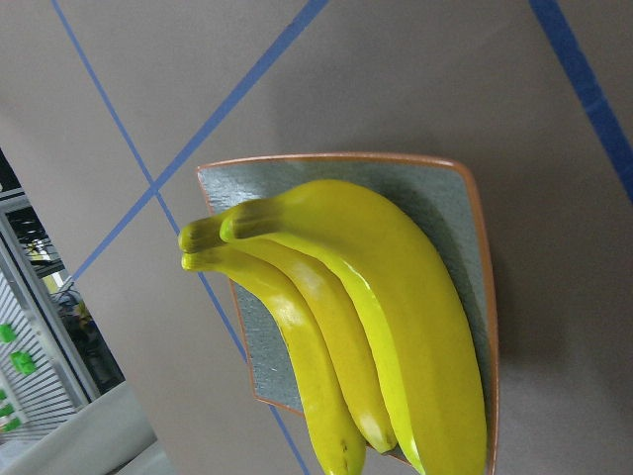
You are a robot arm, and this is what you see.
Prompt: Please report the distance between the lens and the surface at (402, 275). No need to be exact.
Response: Its depth is about 23 centimetres.

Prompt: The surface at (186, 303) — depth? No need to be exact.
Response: Around 56 centimetres.

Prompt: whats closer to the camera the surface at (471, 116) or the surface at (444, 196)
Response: The surface at (444, 196) is in front.

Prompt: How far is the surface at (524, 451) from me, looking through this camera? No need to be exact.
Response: 31 centimetres or so.

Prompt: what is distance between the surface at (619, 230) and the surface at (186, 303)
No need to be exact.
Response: That's roughly 46 centimetres.

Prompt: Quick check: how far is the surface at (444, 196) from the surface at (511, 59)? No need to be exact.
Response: Around 8 centimetres, point to point.

